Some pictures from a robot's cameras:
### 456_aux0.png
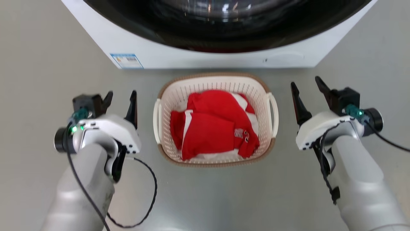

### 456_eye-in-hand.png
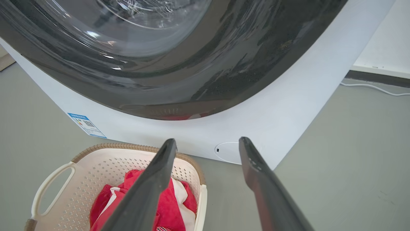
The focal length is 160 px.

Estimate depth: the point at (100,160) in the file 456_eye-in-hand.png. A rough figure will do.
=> 13 in
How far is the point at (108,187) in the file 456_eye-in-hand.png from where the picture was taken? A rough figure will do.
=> 14 in
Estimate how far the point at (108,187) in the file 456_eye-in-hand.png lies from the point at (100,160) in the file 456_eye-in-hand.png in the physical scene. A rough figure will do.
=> 3 in
